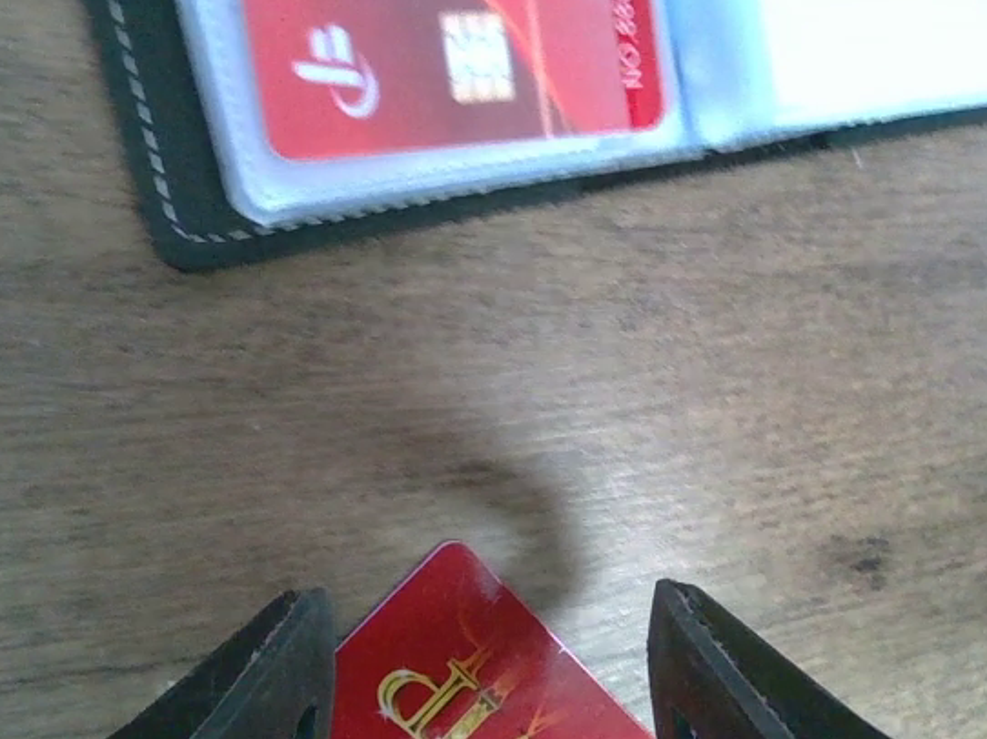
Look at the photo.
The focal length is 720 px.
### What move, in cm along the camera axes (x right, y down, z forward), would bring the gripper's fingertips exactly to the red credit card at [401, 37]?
-1.1, -7.5, -0.9

